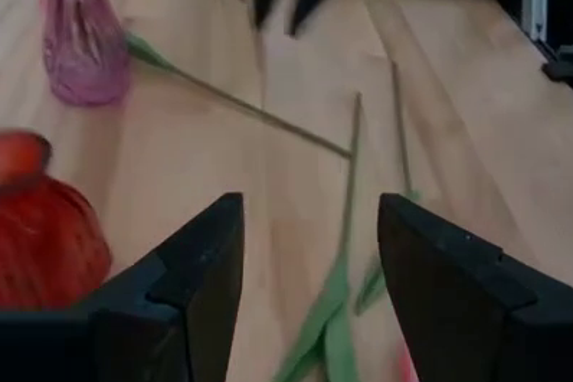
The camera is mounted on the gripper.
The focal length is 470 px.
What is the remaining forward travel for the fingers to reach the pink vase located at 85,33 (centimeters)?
26.9
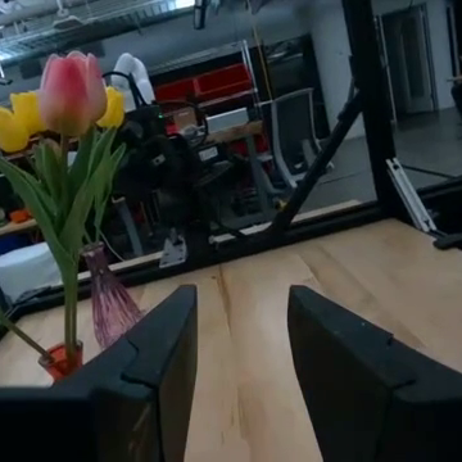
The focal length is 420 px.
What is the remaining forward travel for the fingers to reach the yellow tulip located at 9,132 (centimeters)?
34.7
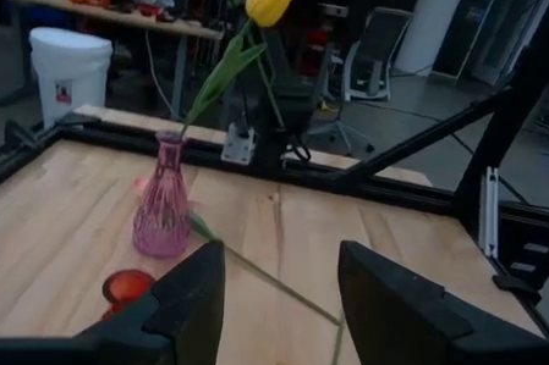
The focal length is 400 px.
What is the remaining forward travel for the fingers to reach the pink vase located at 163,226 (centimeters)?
32.4
